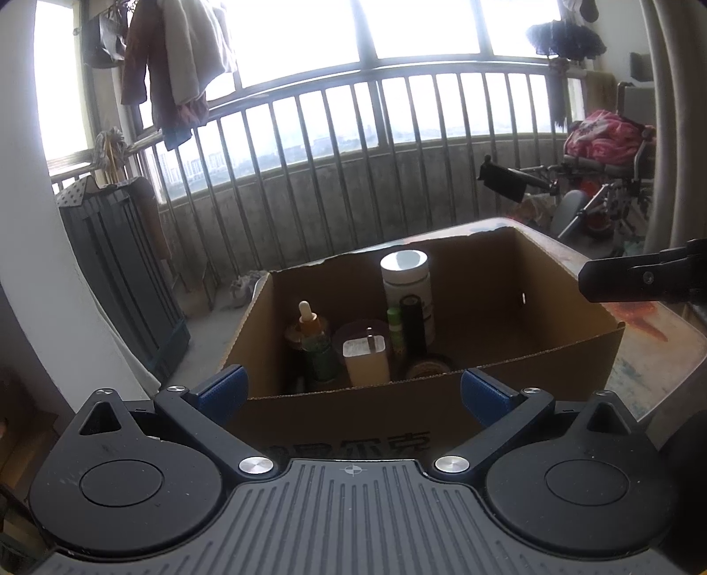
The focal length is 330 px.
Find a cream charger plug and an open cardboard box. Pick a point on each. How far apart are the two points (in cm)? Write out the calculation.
Cream charger plug: pixel (367, 361), depth ~ 33.0 cm
Open cardboard box: pixel (553, 310), depth ~ 31.2 cm
Offset in the image plane ~ 20.9 cm
Depth offset = 33.0 - 31.2 = 1.8 cm
Total distance = sqrt(offset in the image plane**2 + depth offset**2) = sqrt(20.9**2 + 1.8**2) = 21.0 cm
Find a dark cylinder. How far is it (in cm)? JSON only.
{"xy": [413, 323], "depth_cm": 34.9}
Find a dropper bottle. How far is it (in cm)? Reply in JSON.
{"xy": [312, 341], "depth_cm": 34.6}
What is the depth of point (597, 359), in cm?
19.9
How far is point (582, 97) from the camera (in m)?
1.36
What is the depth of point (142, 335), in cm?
105.0
